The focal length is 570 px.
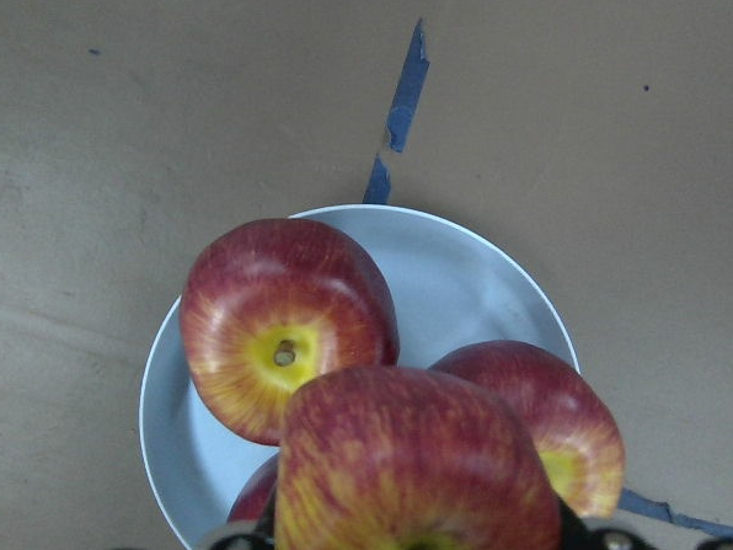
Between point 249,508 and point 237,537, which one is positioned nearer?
point 237,537

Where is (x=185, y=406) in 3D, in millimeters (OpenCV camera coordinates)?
(-78, 56, 244)

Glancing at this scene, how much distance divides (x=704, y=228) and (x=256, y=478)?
8.38 inches

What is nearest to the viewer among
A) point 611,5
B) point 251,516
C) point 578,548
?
point 578,548

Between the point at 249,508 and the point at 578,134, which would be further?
the point at 578,134

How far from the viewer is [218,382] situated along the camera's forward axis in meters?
0.176

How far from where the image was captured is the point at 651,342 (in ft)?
0.820

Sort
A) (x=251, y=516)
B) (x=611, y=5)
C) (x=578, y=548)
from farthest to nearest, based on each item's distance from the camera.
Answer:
(x=611, y=5), (x=251, y=516), (x=578, y=548)

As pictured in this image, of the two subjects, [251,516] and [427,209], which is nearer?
[251,516]

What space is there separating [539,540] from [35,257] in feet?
0.744

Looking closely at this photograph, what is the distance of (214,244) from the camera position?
186 mm

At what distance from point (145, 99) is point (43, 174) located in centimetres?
5.3

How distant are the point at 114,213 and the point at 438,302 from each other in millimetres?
141

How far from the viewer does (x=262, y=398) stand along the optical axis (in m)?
0.176

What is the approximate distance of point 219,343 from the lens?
17.3cm

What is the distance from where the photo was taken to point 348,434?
0.354 ft

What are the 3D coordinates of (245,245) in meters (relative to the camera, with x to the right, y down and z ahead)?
(-0.038, -0.009, 0.177)

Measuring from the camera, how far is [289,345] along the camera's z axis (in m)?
0.177

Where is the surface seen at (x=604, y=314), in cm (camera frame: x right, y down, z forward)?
(10.3, 1.7, 24.8)

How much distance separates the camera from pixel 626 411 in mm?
254

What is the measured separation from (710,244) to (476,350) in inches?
4.75

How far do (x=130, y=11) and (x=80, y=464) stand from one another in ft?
0.639

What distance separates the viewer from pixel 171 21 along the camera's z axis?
0.231 metres
